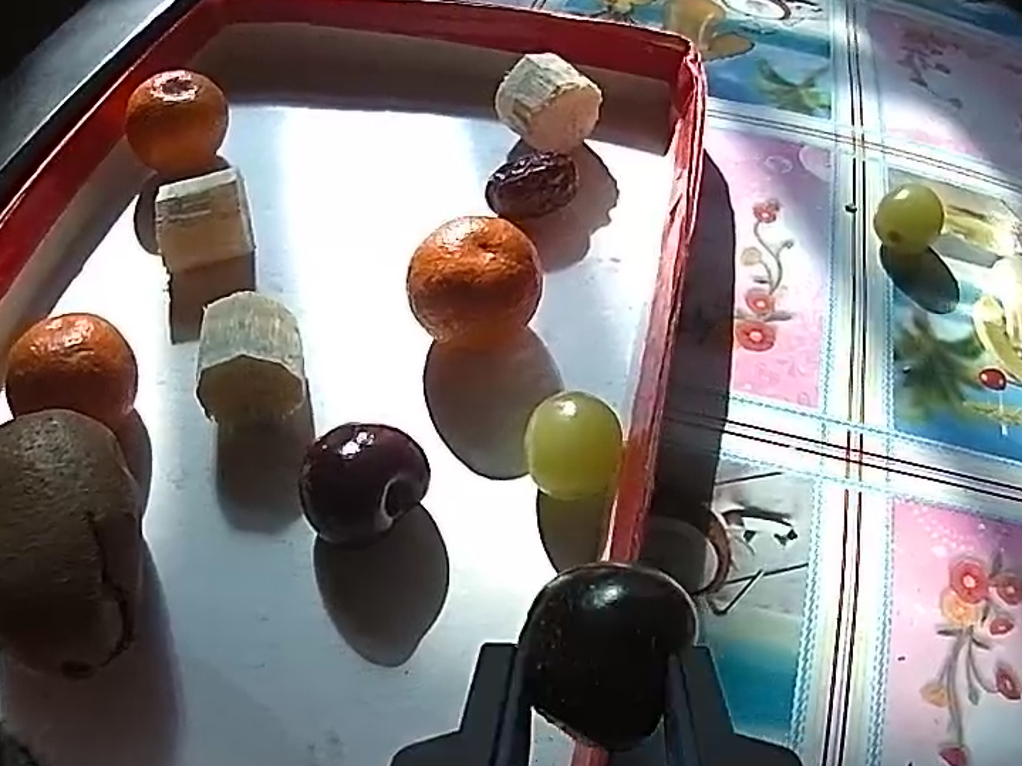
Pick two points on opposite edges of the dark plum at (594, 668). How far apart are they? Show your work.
Physical size: about 2.6 cm
Endpoints: (569, 733), (636, 564)
Size in pixels = sqrt((636 - 569)^2 + (733 - 564)^2) = 182 px
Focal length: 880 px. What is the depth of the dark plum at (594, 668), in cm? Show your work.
Distance = focal length * physical size / size in pixels = 880 * 2.6 / 182 = 12.6 cm
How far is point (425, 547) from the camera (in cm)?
20.2
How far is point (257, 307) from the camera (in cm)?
20.7
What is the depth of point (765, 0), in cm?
38.3
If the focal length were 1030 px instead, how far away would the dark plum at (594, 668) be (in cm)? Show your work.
Distance = focal length * physical size / size in pixels = 1030 * 2.6 / 182 = 14.7 cm
